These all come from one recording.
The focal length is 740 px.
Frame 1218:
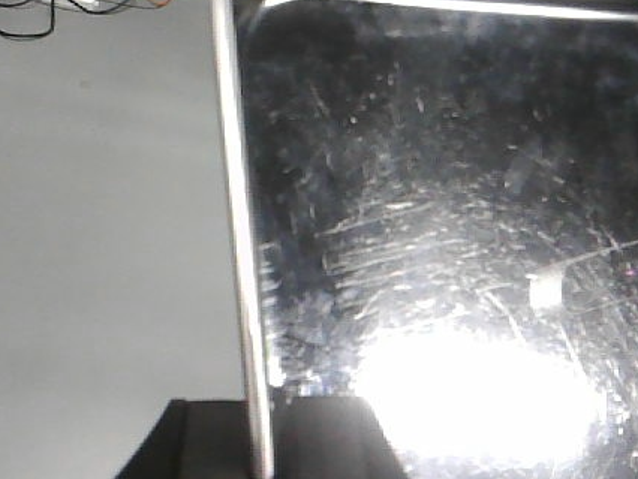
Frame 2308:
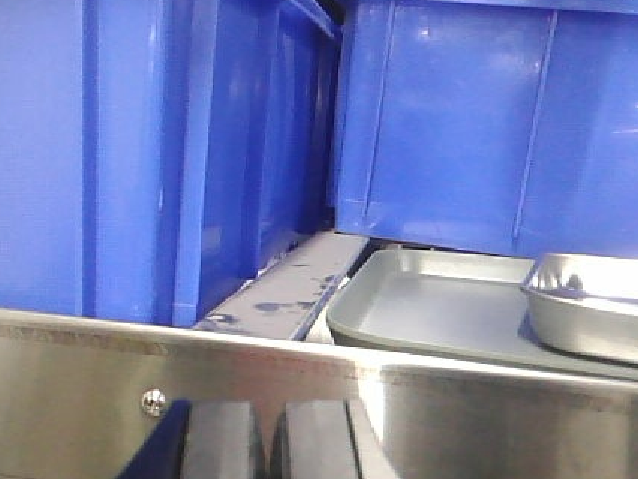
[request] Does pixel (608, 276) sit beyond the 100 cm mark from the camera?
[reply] no
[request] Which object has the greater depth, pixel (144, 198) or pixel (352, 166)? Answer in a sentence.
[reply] As for pixel (144, 198) and pixel (352, 166), the farther away is pixel (352, 166).
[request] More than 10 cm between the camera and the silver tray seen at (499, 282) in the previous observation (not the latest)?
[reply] yes
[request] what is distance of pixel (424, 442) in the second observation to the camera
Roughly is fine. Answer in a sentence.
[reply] The distance from the camera to pixel (424, 442) in the second observation is 25 cm.
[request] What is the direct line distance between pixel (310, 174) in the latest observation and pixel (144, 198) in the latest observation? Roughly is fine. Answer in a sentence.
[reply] The vector from pixel (310, 174) in the latest observation to pixel (144, 198) in the latest observation has a length of 29 cm.
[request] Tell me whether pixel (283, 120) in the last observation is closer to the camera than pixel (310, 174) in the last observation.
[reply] yes
